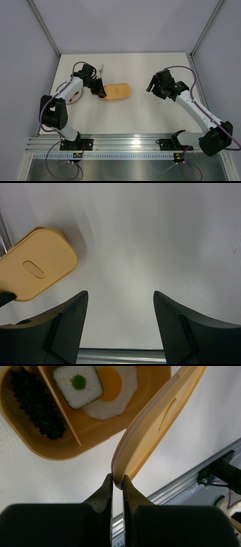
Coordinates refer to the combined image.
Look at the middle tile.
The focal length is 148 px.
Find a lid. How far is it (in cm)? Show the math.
Position in the image: (37, 267)
Edges: (17, 243), (48, 287)
Span in the image = sqrt((48 - 17)**2 + (287 - 243)**2) = 54 px
Actual span ~ 10.3 cm
Depth = focal length * actual span / span in the image = 148 * 10.3 / 54 = 28.2 cm
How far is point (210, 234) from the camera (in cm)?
24.0
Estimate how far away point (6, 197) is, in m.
0.38
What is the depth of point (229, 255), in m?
0.24
